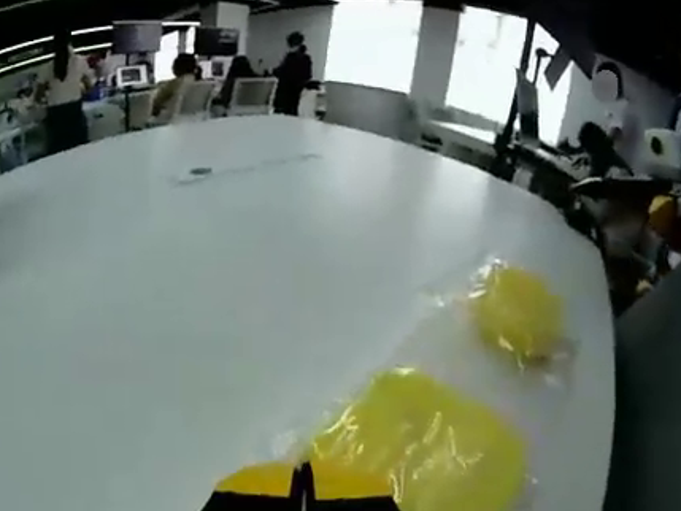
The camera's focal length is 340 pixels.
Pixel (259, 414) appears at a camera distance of 0.158 m.
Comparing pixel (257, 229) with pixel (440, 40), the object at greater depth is pixel (440, 40).
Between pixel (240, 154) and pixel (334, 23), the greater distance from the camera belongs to pixel (334, 23).
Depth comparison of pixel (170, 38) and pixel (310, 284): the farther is pixel (170, 38).
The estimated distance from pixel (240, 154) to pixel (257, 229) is 0.337 m.
